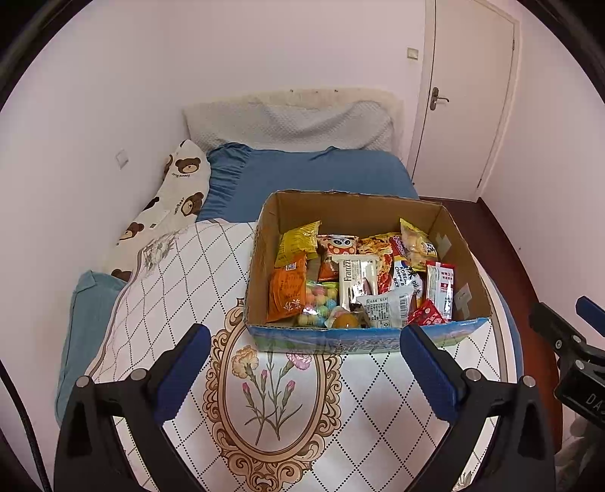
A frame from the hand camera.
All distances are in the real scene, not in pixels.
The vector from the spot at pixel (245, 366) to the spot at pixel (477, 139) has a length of 82.5 inches.
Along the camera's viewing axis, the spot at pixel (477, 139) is 51.6 inches out.
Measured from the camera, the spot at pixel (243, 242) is 17.7 inches away.
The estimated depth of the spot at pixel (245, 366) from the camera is 12.4 inches.
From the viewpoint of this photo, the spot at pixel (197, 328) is 3.8 inches away.
